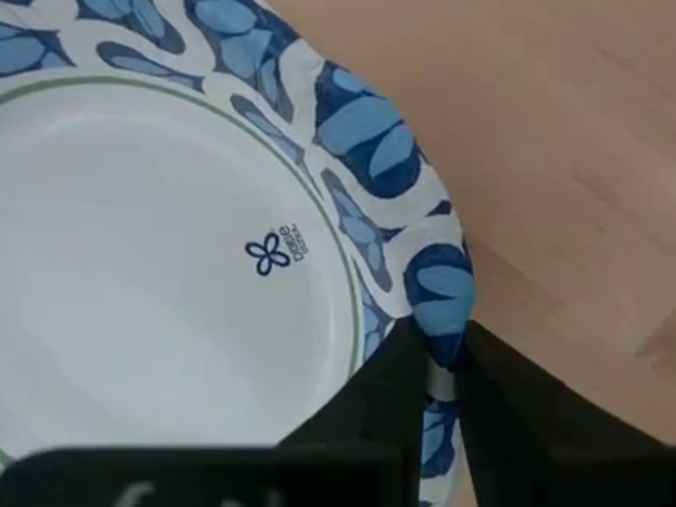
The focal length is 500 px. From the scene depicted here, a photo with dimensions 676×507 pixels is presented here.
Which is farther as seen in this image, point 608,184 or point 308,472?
point 608,184

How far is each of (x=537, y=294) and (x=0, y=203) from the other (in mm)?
137

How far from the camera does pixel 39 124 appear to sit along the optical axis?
122mm

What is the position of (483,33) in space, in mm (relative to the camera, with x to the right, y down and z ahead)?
(36, -54, 119)

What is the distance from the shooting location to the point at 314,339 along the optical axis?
133mm

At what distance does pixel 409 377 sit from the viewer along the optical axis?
7.5 cm

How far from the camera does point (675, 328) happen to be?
13.0 cm

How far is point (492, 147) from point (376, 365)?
73 millimetres

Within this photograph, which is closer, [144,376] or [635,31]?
[635,31]

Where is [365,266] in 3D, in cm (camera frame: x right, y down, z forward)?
(0.7, 0.3, 12.1)

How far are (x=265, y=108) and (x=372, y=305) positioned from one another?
0.171ft

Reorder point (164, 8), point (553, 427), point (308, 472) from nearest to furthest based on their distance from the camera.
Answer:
point (308, 472)
point (553, 427)
point (164, 8)

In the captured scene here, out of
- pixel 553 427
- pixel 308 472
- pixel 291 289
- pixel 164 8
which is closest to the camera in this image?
pixel 308 472

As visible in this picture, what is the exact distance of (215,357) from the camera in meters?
0.140

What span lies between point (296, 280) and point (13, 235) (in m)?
0.069

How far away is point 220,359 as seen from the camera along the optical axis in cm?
14.0

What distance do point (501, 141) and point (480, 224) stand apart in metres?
0.023

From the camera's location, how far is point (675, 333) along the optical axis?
0.429 ft

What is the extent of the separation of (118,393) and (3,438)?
0.029 meters

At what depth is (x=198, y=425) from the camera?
0.460ft

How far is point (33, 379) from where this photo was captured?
138 millimetres

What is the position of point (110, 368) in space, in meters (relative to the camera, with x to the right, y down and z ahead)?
(-0.060, 0.031, 0.139)

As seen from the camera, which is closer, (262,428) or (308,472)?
(308,472)
